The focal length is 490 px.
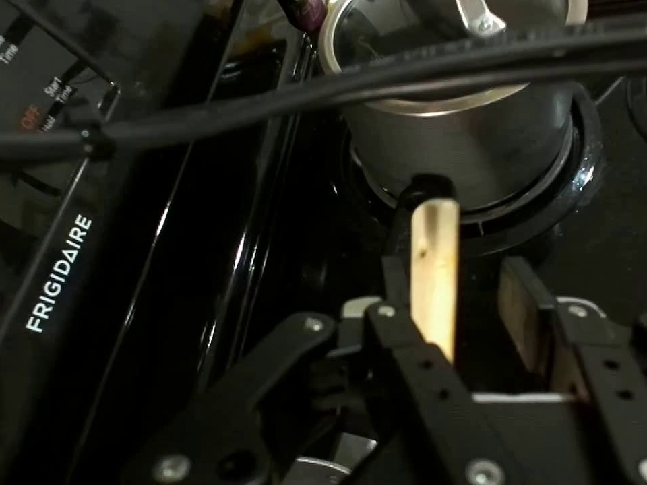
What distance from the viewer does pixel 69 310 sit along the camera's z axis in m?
0.259

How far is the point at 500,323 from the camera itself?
1.115 feet

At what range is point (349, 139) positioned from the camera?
1.518ft

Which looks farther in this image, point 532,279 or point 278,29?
point 278,29

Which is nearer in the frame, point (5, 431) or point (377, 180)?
point (5, 431)

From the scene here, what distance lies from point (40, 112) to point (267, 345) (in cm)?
21.8

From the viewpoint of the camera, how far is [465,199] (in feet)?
1.180

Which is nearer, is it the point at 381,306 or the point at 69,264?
the point at 381,306

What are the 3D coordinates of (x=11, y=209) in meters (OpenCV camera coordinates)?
(-0.146, -0.015, 0.246)

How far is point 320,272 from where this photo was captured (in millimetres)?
411

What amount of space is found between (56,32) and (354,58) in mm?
182

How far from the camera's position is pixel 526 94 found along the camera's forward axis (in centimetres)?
28.1

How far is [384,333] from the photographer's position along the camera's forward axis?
0.366 feet

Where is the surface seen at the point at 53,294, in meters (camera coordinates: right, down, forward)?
(-0.131, 0.025, 0.254)

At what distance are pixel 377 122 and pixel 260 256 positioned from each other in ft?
0.555

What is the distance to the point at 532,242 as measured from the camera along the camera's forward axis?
362mm

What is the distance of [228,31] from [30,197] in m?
0.256
